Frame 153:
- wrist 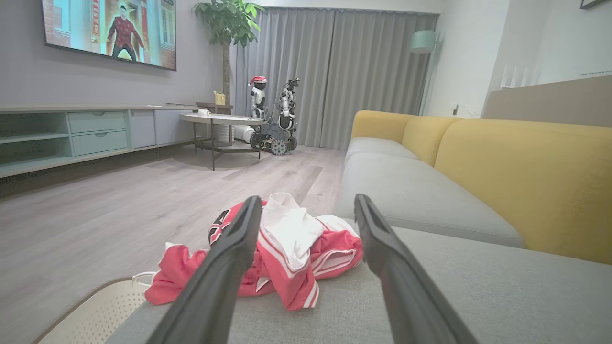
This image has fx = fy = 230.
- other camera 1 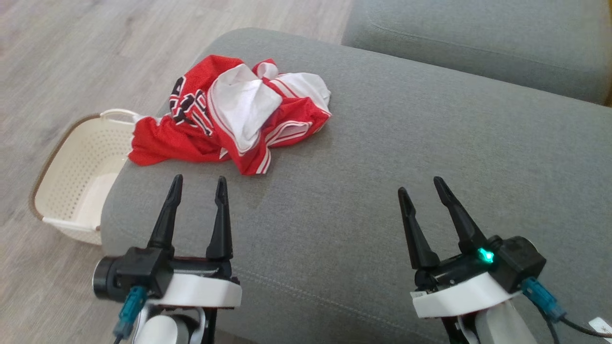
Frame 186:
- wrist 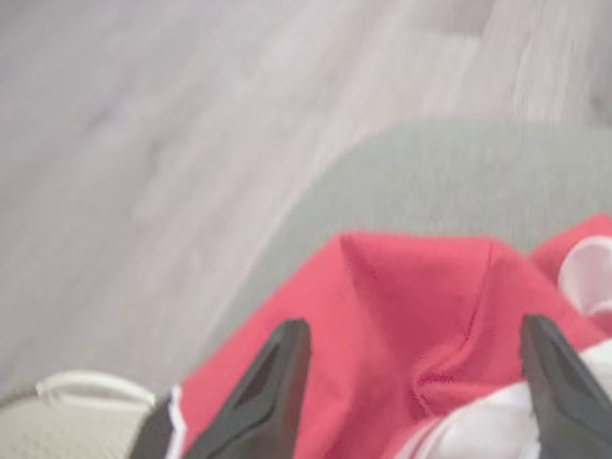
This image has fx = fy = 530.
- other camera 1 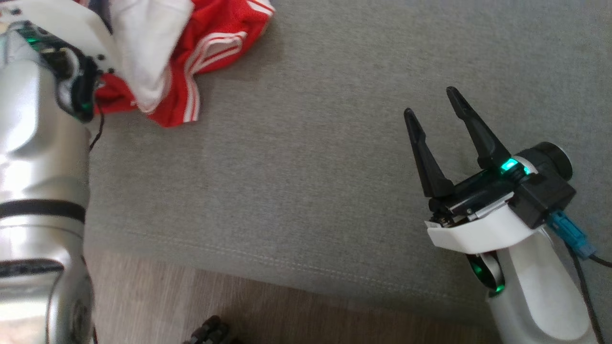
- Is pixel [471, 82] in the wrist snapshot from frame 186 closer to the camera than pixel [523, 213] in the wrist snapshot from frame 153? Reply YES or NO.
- NO
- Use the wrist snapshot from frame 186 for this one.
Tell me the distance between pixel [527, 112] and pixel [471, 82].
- 0.14 meters
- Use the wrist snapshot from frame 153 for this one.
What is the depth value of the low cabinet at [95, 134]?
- 1.57 meters
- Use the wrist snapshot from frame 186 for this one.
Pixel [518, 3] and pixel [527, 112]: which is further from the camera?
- pixel [518, 3]
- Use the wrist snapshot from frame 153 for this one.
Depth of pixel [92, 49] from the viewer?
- 1.66 meters
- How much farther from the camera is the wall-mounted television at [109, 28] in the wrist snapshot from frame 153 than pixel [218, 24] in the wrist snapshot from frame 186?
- 0.46 meters
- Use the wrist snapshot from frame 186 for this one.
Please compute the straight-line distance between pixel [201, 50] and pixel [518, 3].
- 0.69 meters
